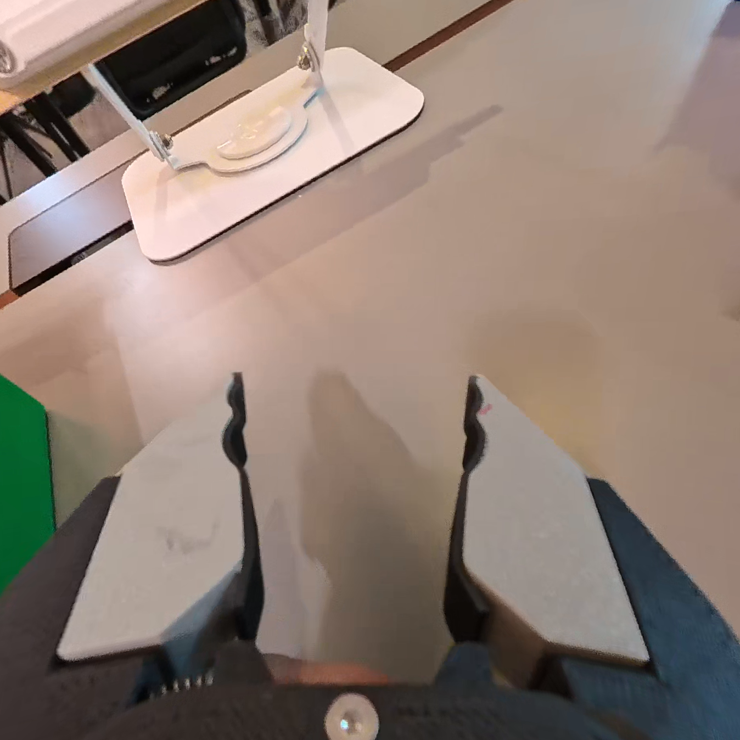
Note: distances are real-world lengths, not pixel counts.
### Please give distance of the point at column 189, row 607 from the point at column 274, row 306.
20.7 cm

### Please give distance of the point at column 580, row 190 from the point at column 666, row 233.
5.0 cm

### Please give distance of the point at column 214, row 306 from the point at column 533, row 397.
18.9 cm

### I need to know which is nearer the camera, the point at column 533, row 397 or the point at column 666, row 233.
The point at column 533, row 397

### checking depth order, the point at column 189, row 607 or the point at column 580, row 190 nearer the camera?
The point at column 189, row 607

